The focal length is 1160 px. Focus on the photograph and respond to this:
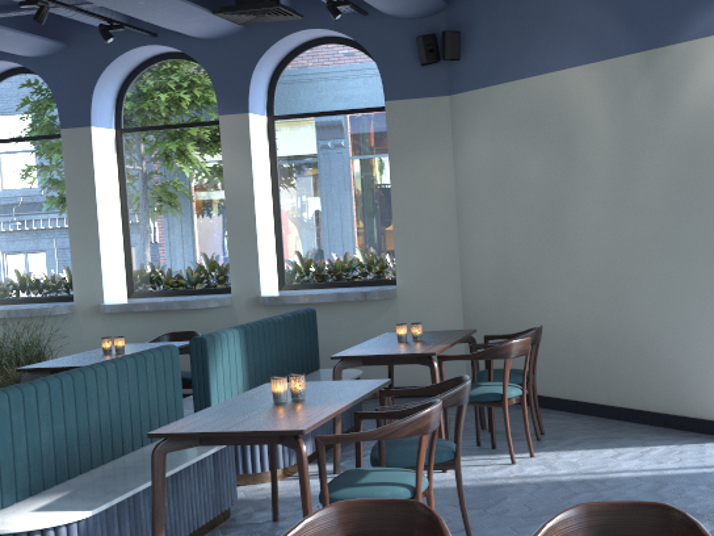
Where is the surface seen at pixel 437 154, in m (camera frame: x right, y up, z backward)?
(0.72, 1.01, -10.36)

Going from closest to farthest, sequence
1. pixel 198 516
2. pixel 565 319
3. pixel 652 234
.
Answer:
pixel 198 516 → pixel 652 234 → pixel 565 319

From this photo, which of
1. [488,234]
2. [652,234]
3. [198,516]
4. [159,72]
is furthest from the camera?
[159,72]

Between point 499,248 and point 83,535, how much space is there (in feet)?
18.2

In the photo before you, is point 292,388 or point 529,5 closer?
point 292,388

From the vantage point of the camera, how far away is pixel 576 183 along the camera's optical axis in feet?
29.1

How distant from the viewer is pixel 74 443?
5.68 meters

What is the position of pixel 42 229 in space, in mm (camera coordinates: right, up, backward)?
(-3168, 390, -12021)

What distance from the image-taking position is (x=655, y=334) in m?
8.23

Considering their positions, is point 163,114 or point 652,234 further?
point 163,114

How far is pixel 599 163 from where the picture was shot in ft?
28.3

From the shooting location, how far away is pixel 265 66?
433 inches

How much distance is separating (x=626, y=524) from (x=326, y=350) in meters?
7.78

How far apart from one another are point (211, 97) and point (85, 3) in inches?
83.3

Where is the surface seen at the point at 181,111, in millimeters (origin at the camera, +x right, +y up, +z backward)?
(-1706, 1534, -11547)

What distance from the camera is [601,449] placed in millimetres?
7586

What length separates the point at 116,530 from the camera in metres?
5.18

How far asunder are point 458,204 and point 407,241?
579 millimetres

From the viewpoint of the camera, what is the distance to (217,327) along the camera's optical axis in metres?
11.0

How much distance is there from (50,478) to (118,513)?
44cm

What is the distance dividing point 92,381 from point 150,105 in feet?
20.3

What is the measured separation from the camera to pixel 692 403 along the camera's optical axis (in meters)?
7.96

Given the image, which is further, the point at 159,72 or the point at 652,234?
the point at 159,72
